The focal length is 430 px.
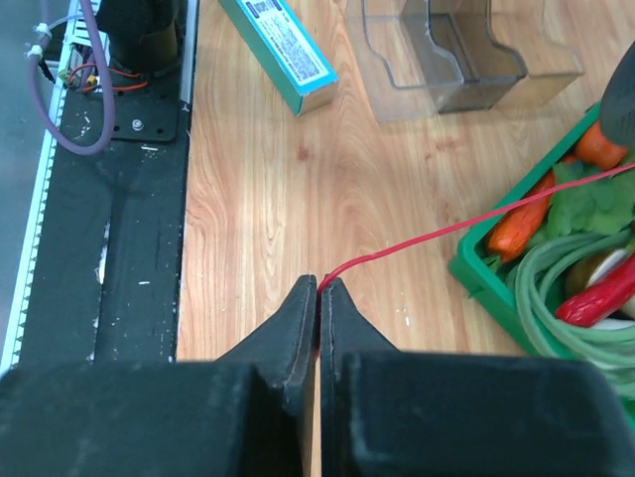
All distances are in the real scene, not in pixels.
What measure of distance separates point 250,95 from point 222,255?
18.1 cm

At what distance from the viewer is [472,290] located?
417mm

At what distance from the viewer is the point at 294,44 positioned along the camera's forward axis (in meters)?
0.44

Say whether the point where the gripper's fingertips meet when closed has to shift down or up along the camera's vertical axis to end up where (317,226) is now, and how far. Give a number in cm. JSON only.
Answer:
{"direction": "up", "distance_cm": 3.0}

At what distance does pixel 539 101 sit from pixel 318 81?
28.5 cm

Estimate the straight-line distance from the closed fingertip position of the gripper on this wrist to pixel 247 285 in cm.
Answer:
25.1

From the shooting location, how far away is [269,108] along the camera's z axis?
0.46 metres

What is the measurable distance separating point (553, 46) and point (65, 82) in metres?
0.60

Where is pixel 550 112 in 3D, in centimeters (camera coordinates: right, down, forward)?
(29.4, -15.9, 53.4)

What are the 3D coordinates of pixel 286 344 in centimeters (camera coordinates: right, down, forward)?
(-0.6, 2.1, 8.6)

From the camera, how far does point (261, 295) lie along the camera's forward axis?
0.39m

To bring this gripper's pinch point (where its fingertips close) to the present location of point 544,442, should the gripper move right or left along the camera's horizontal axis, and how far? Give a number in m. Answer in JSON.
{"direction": "right", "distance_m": 0.022}

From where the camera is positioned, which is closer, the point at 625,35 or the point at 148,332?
the point at 148,332

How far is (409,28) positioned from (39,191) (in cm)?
44.9

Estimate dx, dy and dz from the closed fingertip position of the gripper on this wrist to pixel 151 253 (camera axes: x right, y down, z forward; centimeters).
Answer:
(-14.4, -0.3, 23.3)

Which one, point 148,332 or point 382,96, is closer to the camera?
point 148,332

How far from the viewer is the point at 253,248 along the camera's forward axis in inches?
15.94

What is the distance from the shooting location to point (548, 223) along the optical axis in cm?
41.8

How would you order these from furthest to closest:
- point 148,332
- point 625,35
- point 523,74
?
point 625,35
point 523,74
point 148,332

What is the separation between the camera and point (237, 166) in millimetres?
429

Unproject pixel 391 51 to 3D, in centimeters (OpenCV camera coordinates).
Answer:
(9.0, -22.8, 51.7)

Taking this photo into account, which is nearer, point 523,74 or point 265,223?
point 265,223

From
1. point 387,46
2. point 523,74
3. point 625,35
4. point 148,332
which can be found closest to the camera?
point 148,332

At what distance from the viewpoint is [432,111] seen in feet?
1.57

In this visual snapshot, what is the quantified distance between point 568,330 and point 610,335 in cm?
3.2

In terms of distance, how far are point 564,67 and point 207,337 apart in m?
0.56

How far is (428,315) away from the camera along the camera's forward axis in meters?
0.42
